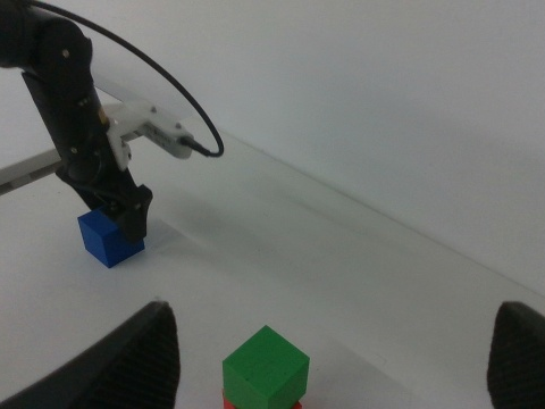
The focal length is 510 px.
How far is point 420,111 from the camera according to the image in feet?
1.942

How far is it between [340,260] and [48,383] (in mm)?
563

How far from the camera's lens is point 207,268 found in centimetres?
61.5

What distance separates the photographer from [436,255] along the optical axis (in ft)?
2.106

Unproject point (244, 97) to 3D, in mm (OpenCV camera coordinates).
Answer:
(-43, -167, 807)

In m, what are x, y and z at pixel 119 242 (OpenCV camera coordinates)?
(-0.175, 0.044, 0.605)

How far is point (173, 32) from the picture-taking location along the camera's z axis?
2.819ft

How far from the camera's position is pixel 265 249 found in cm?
64.4

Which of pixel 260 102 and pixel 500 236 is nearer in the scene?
pixel 500 236

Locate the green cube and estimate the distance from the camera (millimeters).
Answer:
(266, 366), 403 millimeters

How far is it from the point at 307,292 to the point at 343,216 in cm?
14.7

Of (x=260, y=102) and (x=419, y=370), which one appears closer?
(x=419, y=370)

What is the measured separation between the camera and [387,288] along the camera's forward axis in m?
0.598

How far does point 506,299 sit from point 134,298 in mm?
425

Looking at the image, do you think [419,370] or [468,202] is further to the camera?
[468,202]

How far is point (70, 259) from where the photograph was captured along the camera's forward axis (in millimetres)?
620

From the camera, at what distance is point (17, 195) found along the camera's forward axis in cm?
70.9

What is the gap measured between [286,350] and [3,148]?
1.924ft
